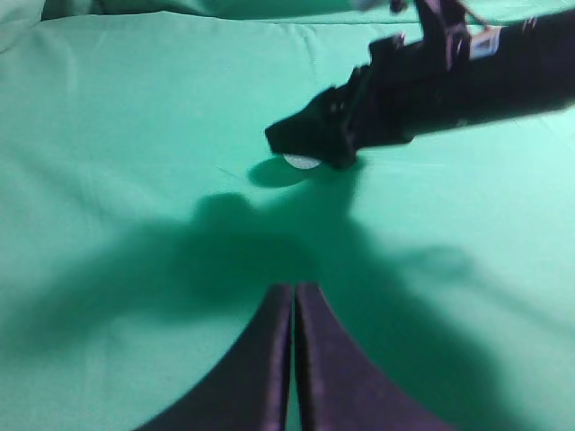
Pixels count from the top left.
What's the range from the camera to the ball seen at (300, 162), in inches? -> 14.2
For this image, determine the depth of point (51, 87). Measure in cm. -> 46.9
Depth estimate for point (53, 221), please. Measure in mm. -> 336
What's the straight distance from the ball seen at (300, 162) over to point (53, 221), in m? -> 0.194
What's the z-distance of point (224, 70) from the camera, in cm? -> 50.1
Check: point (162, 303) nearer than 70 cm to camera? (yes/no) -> yes
